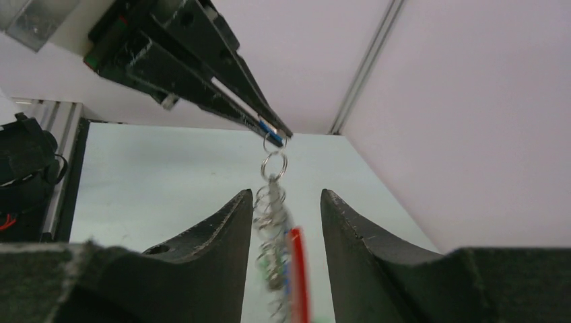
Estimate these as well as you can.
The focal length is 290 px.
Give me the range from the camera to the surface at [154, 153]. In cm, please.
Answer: The surface at [154, 153] sits about 61.6 cm away.
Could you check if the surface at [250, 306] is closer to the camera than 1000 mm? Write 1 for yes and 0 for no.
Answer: 1
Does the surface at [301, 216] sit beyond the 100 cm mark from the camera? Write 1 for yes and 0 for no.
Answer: 0
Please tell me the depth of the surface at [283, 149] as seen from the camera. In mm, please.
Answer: 781 mm from the camera.
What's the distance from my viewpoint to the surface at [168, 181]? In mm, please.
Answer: I'd say 565 mm.
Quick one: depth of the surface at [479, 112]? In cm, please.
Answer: Depth: 58.9 cm.
